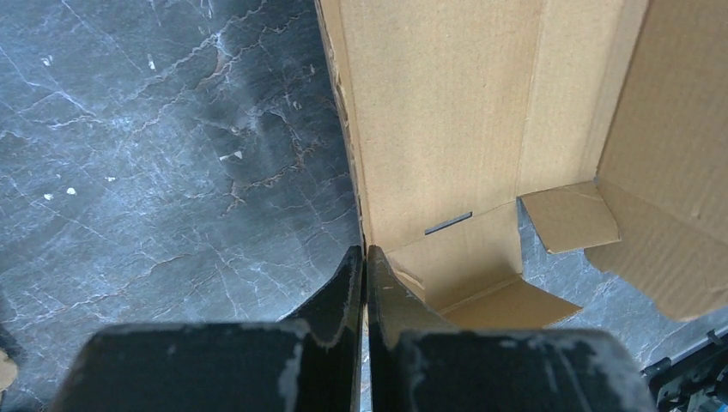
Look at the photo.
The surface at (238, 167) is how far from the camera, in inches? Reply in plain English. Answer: The estimated depth of the surface at (238, 167) from the camera is 6.1 inches.
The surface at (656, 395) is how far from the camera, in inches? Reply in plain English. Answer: The estimated depth of the surface at (656, 395) from the camera is 13.6 inches.
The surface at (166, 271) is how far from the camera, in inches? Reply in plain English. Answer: The estimated depth of the surface at (166, 271) from the camera is 6.2 inches.
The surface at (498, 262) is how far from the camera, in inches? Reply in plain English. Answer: The estimated depth of the surface at (498, 262) from the camera is 8.6 inches.
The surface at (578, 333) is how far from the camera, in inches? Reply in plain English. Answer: The estimated depth of the surface at (578, 333) from the camera is 1.3 inches.
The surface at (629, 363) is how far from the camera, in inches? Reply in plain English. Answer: The estimated depth of the surface at (629, 363) from the camera is 1.2 inches.
